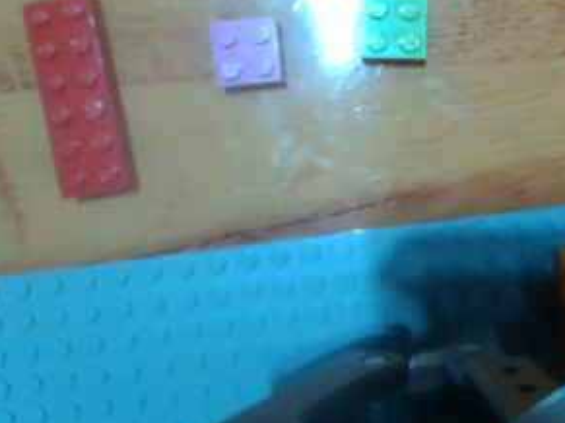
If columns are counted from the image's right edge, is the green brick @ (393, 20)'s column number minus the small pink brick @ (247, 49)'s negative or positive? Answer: negative
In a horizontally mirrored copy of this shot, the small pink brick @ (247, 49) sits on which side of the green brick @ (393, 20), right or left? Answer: right
